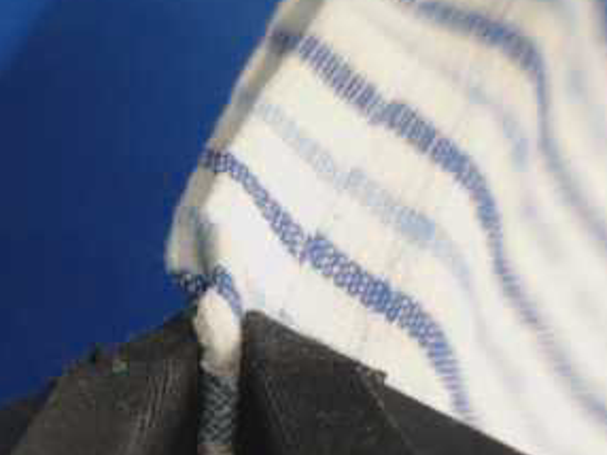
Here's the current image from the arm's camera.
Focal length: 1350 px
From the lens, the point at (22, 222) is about 264 millimetres away.
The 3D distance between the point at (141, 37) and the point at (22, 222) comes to 49 millimetres.
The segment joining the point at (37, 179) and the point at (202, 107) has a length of 38 millimetres.
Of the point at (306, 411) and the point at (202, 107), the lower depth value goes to the point at (306, 411).
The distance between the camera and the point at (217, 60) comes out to 284 millimetres.
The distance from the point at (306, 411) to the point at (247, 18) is 188 millimetres.
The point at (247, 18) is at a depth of 290 millimetres.
